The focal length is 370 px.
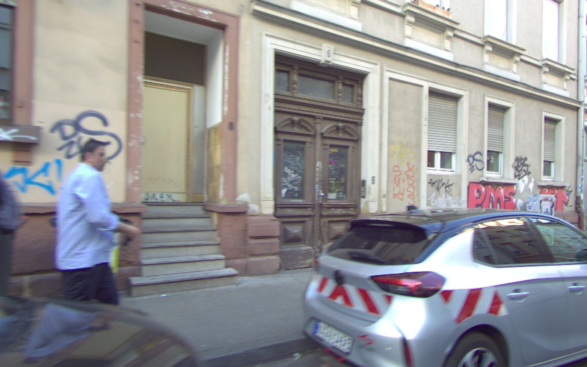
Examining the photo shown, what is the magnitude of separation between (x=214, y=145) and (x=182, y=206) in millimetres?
1178

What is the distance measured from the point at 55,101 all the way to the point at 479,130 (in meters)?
8.78

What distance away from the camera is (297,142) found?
6757 millimetres

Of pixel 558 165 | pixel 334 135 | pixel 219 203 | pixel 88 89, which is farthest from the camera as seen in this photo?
pixel 558 165

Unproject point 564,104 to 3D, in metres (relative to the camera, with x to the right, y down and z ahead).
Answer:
(8.39, -2.35, 11.27)

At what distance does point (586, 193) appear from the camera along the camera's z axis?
486 inches

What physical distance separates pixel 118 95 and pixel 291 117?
2769mm

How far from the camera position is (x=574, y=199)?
37.6ft

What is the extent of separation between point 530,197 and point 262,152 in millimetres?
7703

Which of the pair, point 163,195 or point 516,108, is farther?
point 516,108

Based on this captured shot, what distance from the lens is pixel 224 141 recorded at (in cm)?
577

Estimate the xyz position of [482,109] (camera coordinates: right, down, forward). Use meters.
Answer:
(4.70, -1.76, 9.07)

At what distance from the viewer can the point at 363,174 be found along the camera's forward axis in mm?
7238

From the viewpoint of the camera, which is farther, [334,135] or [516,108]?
[516,108]

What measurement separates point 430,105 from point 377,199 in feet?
8.93

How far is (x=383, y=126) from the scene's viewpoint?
7.50 m

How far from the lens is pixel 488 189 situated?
9.29 meters

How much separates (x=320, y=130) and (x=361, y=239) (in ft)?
13.2

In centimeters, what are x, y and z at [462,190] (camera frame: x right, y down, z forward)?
(402, 16, 869)

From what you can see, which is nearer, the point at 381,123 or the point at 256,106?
the point at 256,106

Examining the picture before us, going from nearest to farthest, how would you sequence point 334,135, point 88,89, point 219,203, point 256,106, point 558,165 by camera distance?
point 88,89
point 219,203
point 256,106
point 334,135
point 558,165

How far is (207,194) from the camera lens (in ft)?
21.7

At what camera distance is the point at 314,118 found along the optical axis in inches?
271
